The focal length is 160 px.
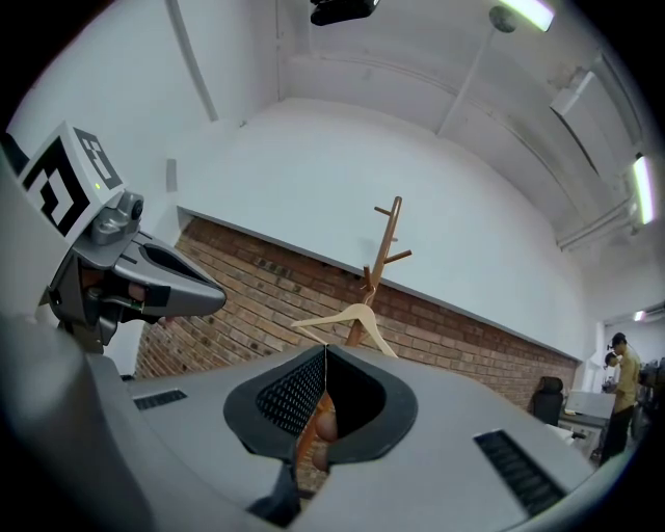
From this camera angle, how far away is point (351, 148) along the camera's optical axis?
92.4 centimetres

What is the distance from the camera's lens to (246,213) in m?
0.763

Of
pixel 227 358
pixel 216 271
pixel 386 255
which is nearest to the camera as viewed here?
pixel 386 255

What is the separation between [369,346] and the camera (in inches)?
28.30

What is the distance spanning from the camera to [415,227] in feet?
2.491

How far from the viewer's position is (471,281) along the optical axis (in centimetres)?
68.4

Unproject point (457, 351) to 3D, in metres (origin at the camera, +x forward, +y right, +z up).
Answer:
(0.709, 0.738, -0.503)

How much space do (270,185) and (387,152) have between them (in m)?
0.821

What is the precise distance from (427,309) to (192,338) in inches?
52.49

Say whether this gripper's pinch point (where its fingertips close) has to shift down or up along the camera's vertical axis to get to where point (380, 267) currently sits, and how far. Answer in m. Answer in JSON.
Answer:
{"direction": "up", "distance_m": 0.049}

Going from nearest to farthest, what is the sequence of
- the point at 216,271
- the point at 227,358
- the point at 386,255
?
the point at 386,255, the point at 227,358, the point at 216,271

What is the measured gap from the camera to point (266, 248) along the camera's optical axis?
86.1 cm

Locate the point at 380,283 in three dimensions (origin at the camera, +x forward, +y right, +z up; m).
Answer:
(0.760, 0.242, -0.084)

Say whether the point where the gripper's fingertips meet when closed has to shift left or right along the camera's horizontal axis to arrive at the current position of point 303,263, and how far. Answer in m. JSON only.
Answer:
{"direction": "left", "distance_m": 0.147}

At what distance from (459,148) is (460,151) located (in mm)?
63

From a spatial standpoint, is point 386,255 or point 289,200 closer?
point 386,255

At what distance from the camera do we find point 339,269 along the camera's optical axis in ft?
2.752

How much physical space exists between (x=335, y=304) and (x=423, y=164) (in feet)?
3.707

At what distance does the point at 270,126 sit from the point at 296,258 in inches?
47.80

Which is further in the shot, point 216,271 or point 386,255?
point 216,271

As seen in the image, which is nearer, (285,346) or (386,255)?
(386,255)

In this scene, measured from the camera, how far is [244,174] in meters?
0.850

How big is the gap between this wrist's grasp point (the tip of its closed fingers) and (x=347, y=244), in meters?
0.638

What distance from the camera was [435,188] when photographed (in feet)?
2.791

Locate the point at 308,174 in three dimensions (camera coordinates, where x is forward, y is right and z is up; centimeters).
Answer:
(84.3, -14.3, 54.6)

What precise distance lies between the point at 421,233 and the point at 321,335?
72.6cm

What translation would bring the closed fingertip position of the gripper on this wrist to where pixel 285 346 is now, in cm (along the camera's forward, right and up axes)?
(58.8, -22.0, -33.6)
